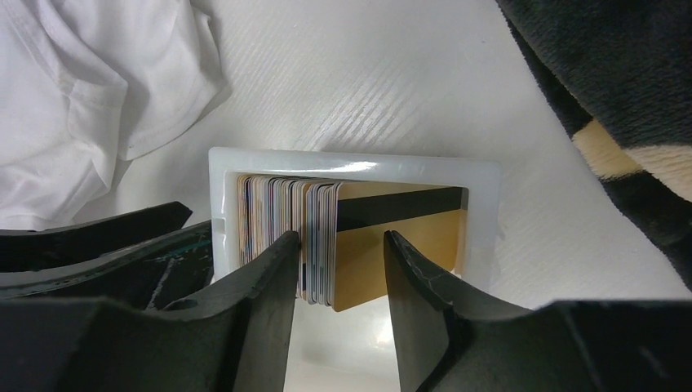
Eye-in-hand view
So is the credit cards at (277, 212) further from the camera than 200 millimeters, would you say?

no

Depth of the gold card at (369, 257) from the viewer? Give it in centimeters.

~14.8 centimeters

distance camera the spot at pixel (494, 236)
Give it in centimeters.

~12.6 centimeters

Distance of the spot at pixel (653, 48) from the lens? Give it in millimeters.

~92 millimeters

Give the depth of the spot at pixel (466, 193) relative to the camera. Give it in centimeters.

~13.0 centimeters

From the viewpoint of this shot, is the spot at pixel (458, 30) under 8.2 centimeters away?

no

